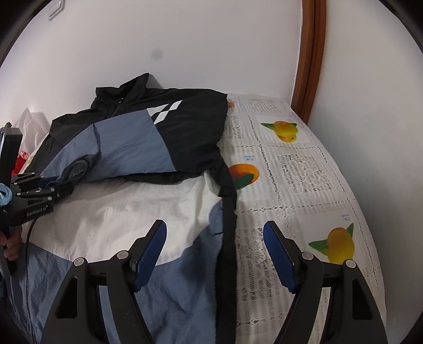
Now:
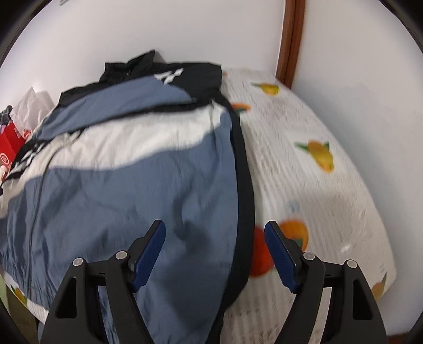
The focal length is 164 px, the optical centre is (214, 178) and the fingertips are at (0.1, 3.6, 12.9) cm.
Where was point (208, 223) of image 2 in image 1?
out of view
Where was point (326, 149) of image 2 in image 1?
[349, 237]
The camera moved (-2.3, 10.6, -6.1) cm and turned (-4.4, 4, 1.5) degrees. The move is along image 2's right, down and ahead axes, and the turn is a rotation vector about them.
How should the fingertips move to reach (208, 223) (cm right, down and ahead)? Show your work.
Same point in image 1: out of view, so can't triangulate
Depth: about 13.6 cm
Right of the camera = (x - centre x) * depth / focal length = (208 - 214) * 13.6 / 164 = -0.5 cm
Down from the camera = (y - centre y) * depth / focal length = (223 - 178) * 13.6 / 164 = 3.7 cm
From the fingertips = (right, down, depth) - fingertips = (-0.5, 3.7, 13.6) - (0.1, 3.6, 12.9) = (-0.6, 0.1, 0.7) cm
Between the fingers? maybe
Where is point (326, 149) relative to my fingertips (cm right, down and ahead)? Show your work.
Same point in image 1: (349, 237)
Lens distortion: too large to triangulate
Depth: about 21.3 cm
Right of the camera: about 17.7 cm
Down from the camera: about -4.7 cm
From the fingertips = (right, down, depth) - fingertips = (17.7, -4.7, 21.3) - (0.1, 3.6, 12.9) = (17.6, -8.3, 8.4) cm
Between the fingers? no
